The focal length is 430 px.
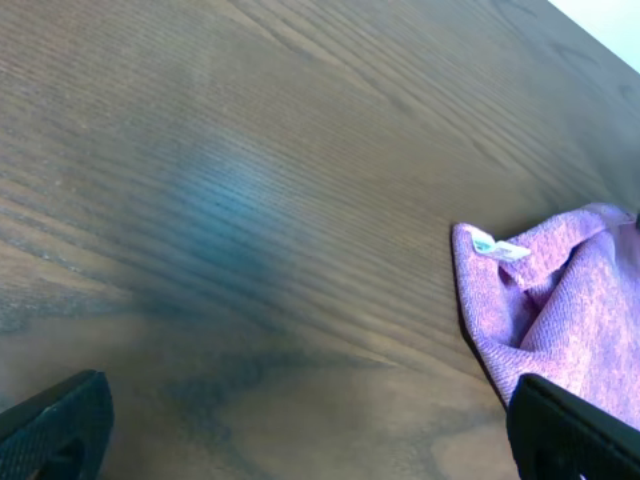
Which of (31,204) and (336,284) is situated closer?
(31,204)

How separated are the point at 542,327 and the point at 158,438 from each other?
21.9cm

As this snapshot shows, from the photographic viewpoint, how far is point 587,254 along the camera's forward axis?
0.977ft

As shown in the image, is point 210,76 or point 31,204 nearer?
point 31,204

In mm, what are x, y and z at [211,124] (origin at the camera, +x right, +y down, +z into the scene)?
(-56, -60, 223)

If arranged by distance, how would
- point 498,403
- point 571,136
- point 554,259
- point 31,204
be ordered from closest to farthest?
point 31,204
point 498,403
point 554,259
point 571,136

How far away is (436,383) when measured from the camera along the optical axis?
0.233 metres

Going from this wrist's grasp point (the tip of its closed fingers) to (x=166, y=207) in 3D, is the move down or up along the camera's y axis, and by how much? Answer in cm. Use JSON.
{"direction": "up", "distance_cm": 4.9}

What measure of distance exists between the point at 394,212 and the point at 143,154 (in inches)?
5.75

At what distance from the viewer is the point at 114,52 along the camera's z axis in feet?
0.687

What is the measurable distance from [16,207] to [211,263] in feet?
0.258

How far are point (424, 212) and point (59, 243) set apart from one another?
206 millimetres

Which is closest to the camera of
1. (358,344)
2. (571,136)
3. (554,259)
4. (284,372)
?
(284,372)

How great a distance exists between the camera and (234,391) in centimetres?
17.8

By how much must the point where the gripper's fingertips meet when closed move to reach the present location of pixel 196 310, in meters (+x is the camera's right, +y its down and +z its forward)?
(-0.049, -0.004, 0.088)

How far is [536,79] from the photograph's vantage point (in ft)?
1.474

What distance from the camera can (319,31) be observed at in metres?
0.297

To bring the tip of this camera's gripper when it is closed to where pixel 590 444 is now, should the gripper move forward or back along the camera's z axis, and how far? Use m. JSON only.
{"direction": "back", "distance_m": 0.026}

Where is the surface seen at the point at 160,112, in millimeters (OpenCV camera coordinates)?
(-79, -63, 210)

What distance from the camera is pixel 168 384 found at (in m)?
0.166

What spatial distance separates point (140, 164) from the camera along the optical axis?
195 millimetres

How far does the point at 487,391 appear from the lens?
24.9cm

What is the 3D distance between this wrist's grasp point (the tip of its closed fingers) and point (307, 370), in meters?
0.106

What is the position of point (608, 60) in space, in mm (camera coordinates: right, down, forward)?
(388, -241, 590)

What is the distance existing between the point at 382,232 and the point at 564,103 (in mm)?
332

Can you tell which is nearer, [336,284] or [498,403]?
[336,284]

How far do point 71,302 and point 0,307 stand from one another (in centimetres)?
2.2
